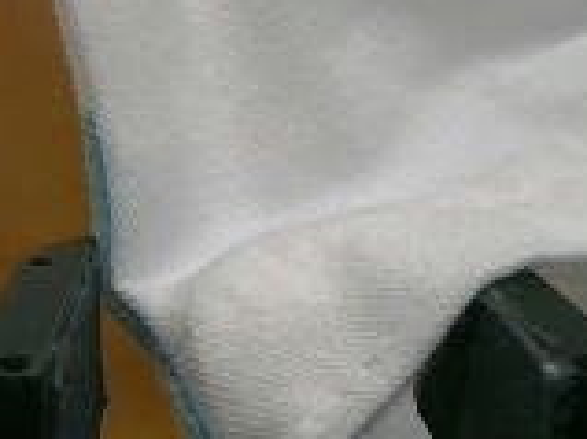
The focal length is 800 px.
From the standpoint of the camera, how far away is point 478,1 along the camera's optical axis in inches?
5.73

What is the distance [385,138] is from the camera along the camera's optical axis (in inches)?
5.07

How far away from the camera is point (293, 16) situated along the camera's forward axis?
4.89 inches

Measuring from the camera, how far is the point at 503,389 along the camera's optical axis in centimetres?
8.5

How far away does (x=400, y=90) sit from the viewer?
13.7 centimetres

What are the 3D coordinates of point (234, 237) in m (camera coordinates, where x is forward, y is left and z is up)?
(0.114, 0.009, -0.003)

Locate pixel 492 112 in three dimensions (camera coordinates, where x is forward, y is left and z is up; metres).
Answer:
(0.137, -0.032, 0.017)

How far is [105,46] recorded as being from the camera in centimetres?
10.3

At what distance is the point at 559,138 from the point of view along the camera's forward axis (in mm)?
137

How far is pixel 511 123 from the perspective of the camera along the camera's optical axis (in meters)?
0.135

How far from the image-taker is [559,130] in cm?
13.4
